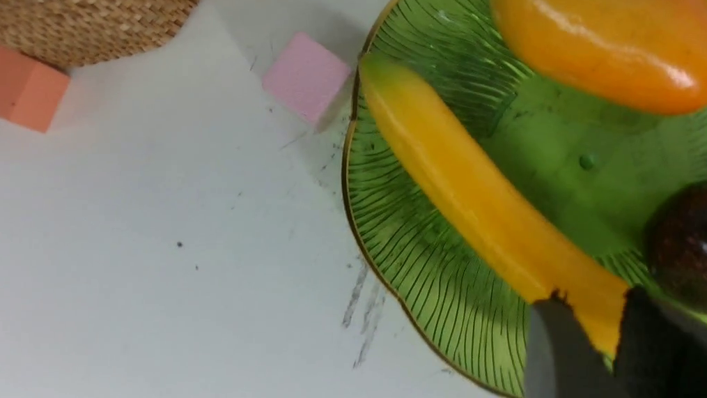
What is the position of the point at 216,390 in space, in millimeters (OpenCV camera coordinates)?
(-74, 103, 342)

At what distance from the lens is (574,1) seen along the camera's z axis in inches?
10.78

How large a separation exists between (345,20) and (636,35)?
15.0 centimetres

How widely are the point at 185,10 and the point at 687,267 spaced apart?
0.915ft

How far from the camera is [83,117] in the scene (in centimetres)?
35.6

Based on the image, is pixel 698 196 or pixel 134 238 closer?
pixel 698 196

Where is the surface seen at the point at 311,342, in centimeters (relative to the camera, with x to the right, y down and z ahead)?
(-2.3, 7.7, 34.1)

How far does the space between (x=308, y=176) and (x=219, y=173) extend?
50 millimetres

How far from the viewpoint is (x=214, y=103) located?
351 millimetres

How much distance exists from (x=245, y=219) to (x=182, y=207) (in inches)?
1.42

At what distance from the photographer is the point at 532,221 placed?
0.901 ft

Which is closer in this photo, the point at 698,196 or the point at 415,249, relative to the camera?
the point at 698,196

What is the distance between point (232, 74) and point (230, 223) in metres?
0.083

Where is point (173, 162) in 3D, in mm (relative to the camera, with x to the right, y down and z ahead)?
(-100, -20, 350)

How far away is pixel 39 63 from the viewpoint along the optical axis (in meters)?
0.329

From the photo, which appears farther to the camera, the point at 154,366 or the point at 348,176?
the point at 154,366

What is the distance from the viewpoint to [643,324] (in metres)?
0.100

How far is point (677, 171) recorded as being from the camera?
0.330m

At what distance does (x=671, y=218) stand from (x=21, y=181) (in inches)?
13.24

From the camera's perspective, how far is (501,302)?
32.0 centimetres

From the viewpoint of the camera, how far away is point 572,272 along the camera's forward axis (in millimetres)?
270
